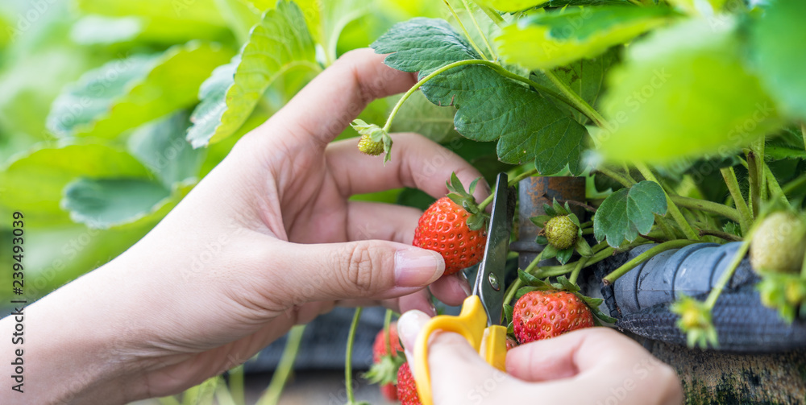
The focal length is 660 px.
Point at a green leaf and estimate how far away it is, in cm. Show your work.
Pixel: (484, 97)
Edges: (389, 30), (579, 167)
Size in the image = √((579 - 389)² + (167 - 30)²) = 234 px
Actual size ≈ 8.1 cm
Depth = focal length · actual size / size in the image = 660 · 8.1 / 234 = 22.8 cm
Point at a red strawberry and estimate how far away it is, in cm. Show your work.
Pixel: (549, 315)
Edges: (513, 320), (589, 309)
Size in the image = √((589 - 513)² + (320 - 309)²) = 77 px
Actual size ≈ 2.6 cm
Depth = focal length · actual size / size in the image = 660 · 2.6 / 77 = 22.3 cm
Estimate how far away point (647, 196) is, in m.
0.207
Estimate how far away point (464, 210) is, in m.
0.252
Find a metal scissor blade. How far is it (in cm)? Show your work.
Pixel: (494, 255)
Edges: (488, 324), (504, 173)
Size in the image = √((504 - 488)² + (324 - 173)²) = 152 px
Actual size ≈ 5.4 cm
Depth = focal length · actual size / size in the image = 660 · 5.4 / 152 = 23.4 cm
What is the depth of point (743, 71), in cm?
13.9
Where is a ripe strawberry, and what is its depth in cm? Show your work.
Pixel: (454, 228)
Edges: (453, 273), (454, 173)
Size in the image = √((454 - 453)² + (273 - 173)²) = 100 px
Actual size ≈ 3.9 cm
Depth = focal length · actual size / size in the image = 660 · 3.9 / 100 = 25.7 cm
